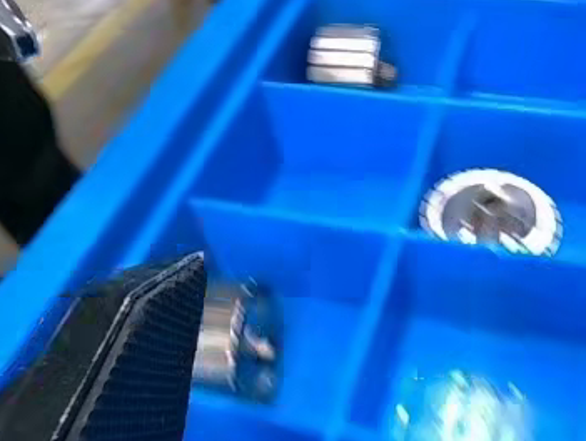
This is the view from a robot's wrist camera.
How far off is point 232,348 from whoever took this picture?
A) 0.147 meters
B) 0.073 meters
A) 0.147 meters
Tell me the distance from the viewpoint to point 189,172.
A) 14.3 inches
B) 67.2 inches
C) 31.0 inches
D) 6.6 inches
D) 6.6 inches
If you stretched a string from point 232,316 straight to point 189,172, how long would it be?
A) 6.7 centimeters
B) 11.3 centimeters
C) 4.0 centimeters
C) 4.0 centimeters
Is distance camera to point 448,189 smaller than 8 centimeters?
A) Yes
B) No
B) No
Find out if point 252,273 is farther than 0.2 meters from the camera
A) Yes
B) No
B) No
